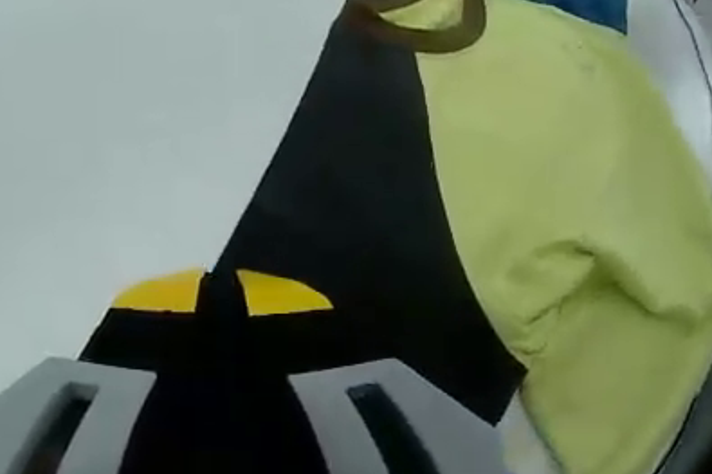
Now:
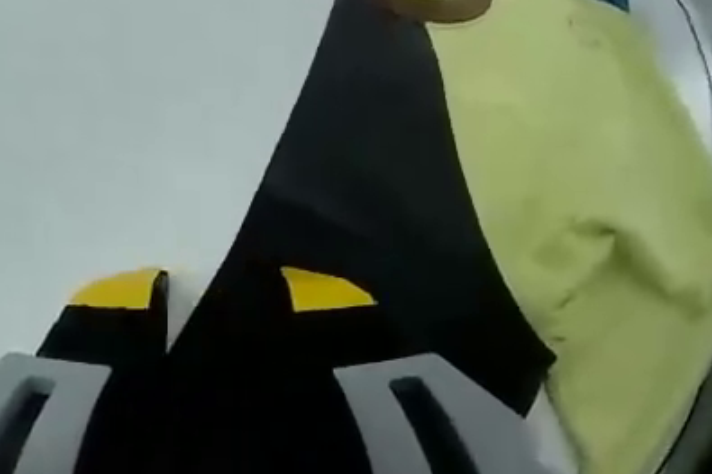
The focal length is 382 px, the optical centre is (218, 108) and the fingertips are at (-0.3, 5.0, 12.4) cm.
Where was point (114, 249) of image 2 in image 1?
[113, 259]
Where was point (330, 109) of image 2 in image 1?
[318, 135]
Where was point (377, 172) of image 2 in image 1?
[358, 193]
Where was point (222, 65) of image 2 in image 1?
[221, 94]
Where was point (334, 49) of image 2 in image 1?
[325, 80]
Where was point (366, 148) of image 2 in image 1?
[349, 172]
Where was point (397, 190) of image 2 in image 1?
[376, 209]
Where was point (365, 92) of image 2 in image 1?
[351, 120]
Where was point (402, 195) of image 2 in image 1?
[380, 214]
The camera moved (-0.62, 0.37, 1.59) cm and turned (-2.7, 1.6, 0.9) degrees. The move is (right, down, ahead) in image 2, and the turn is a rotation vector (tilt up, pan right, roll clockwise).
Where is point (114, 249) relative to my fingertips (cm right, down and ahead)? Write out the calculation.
Match in image 1: (113, 259)
Lens distortion: too large to triangulate
Estimated depth ≈ 13.1 cm
Right of the camera ≈ -3.9 cm
Down from the camera ≈ 5.2 cm
Offset = (right, down, depth) - fingertips = (-3.9, 5.2, 13.1) - (-0.3, 5.0, 12.4) = (-3.6, 0.2, 0.7) cm
Is that point where the fingertips would close? maybe
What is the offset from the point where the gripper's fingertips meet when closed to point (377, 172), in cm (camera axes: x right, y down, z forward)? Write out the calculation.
Match in image 1: (358, 193)
Lens distortion: small
Without the rotation = (358, 193) rotated by (2.7, -1.6, -0.9) degrees = (346, 171)
Parallax in x = 346 - 377 = -31 px
Pixels from centre = 346 - 218 = 128 px
Depth = (focal length * move right - pixels from centre * move ahead) / parallax = (382 * (-0.62) - 128 * 1.59) / (-31) = (-236.84 - 203.52) / (-31) = -440.36 / (-31) = 14.2 cm
Right of the camera ≈ 6.4 cm
Down from the camera ≈ 2.6 cm
Offset = (right, down, depth) - fingertips = (6.4, 2.6, 14.2) - (-0.3, 5.0, 12.4) = (6.7, -2.4, 1.8) cm
Is that point where the fingertips would close? no
